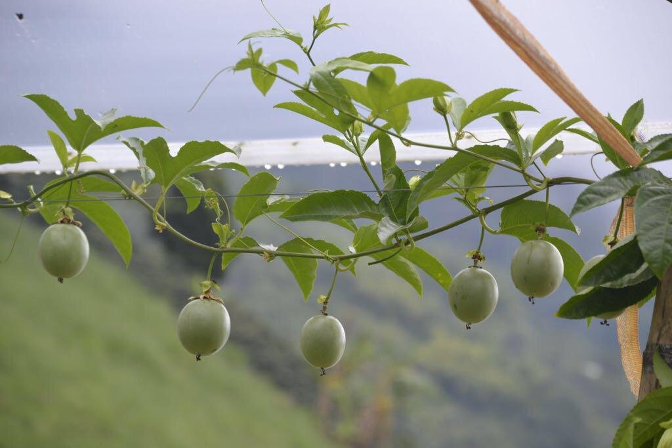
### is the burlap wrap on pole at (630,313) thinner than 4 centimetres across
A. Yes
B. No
A

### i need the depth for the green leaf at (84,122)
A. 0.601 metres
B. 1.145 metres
B

